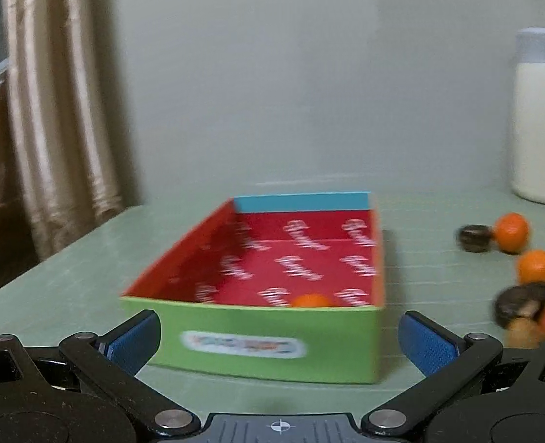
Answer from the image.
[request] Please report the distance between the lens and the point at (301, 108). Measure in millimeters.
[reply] 610
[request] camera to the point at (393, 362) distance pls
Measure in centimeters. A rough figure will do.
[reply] 22
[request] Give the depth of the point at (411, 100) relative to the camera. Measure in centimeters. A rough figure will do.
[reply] 55
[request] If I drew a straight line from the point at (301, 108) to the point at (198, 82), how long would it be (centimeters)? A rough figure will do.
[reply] 20
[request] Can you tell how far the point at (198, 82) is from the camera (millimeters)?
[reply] 645
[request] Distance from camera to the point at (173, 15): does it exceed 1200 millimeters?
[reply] No
